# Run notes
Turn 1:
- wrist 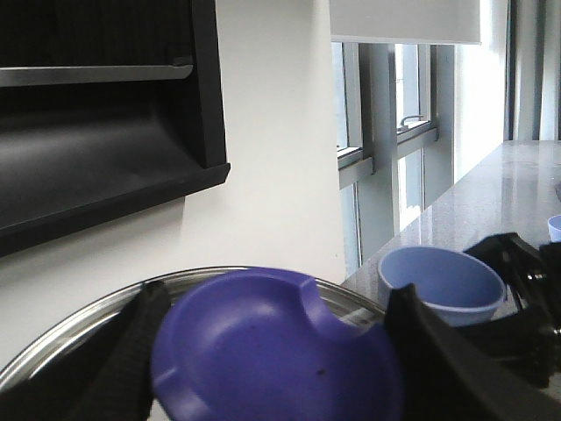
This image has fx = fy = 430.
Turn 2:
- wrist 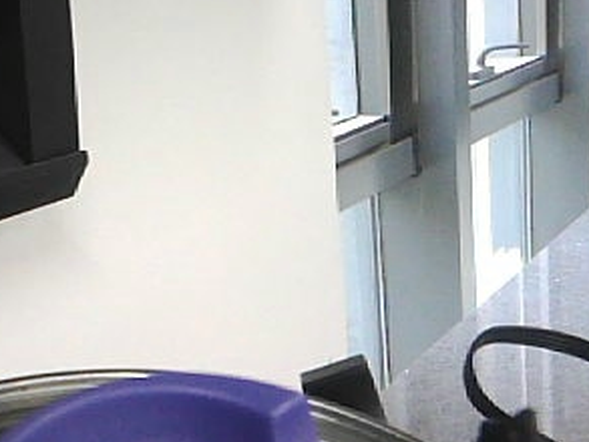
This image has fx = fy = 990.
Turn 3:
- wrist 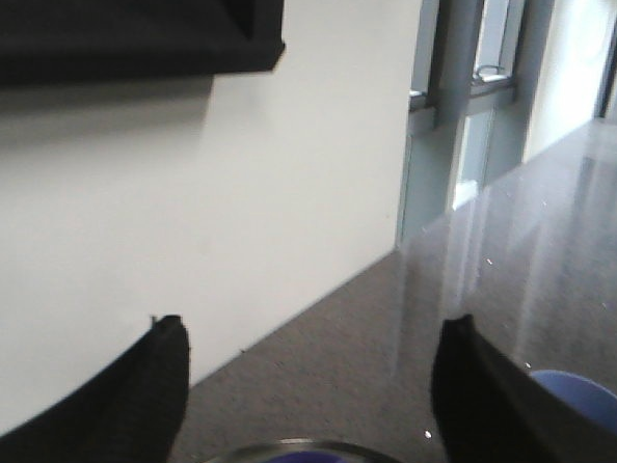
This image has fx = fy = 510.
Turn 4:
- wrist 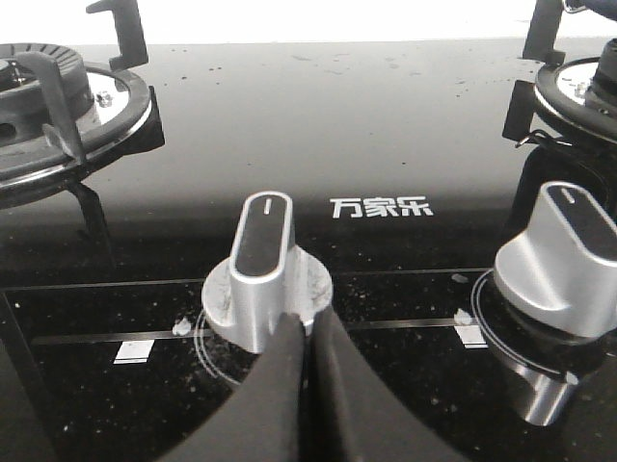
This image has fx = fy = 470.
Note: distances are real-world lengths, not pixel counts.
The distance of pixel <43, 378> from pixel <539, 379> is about 15.7 centimeters.
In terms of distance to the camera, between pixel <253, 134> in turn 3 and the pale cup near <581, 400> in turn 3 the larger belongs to pixel <253, 134> in turn 3.
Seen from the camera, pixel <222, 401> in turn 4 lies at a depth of 14.4 centimeters.
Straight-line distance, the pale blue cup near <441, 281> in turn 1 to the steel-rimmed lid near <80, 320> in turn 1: 26.4 centimeters.
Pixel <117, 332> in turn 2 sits 64.0 centimeters from the camera.
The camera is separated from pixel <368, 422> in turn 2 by 22.7 centimeters.
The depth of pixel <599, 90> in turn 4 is 31.6 centimeters.
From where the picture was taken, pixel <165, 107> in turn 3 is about 41.7 centimeters away.
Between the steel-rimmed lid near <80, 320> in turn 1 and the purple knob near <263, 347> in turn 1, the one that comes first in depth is the purple knob.
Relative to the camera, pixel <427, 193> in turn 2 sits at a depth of 199.3 centimeters.
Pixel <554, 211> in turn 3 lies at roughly 110.3 centimeters from the camera.
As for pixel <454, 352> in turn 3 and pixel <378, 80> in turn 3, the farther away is pixel <378, 80> in turn 3.
